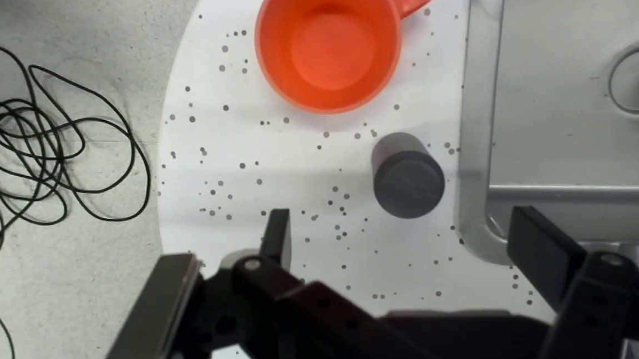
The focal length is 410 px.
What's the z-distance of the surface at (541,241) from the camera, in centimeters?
Somewhere near 12.9cm.
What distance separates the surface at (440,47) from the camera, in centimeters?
Somewhere near 19.4cm.
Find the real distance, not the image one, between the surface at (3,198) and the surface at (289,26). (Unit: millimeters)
Around 977mm, point to point.
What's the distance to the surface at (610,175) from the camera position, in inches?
Roughly 10.1in from the viewpoint.
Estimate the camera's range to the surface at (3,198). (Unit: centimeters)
That's 89.7cm.
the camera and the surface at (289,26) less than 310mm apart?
yes
